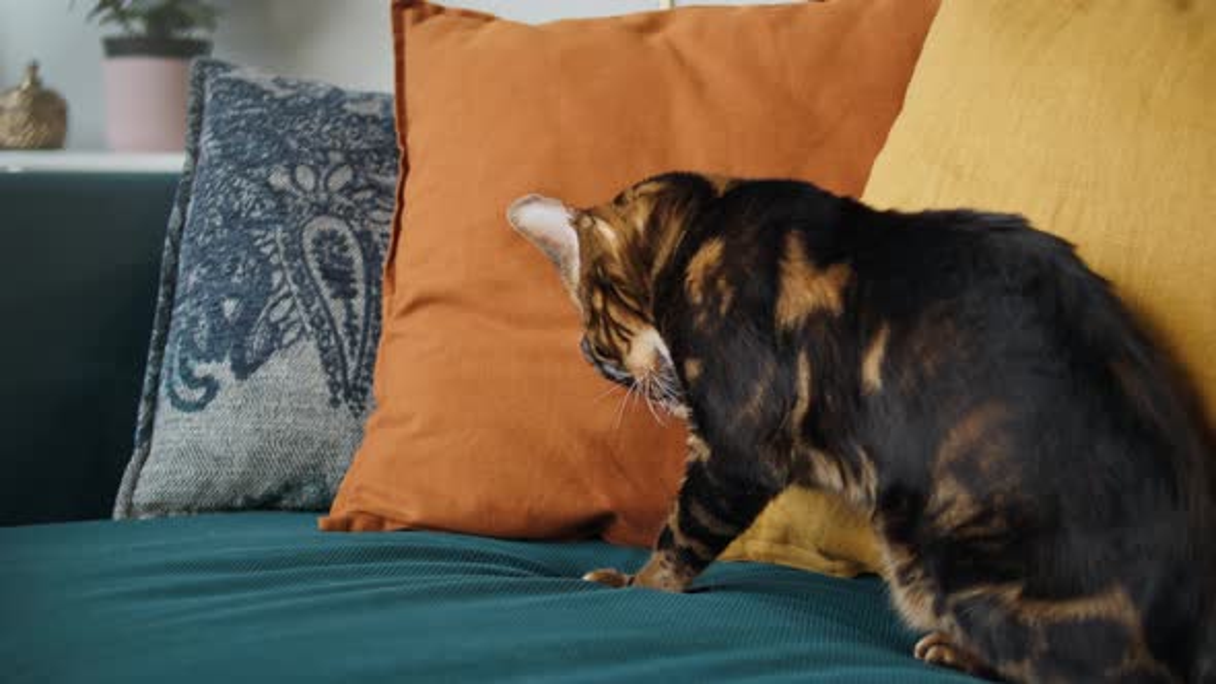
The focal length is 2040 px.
Q1. In this image, which is closer: the gray patterned pillow located at (266,299) or the pink flower pot?
A1. gray patterned pillow

Q2. In this image, which is closer: the spot at pixel (277,99) or the spot at pixel (576,215)?
A2. spot at pixel (576,215)

Q3. If I'm looking through this camera, how far away is the spot at pixel (456,427) (feet)? Number only.
A3. 5.5

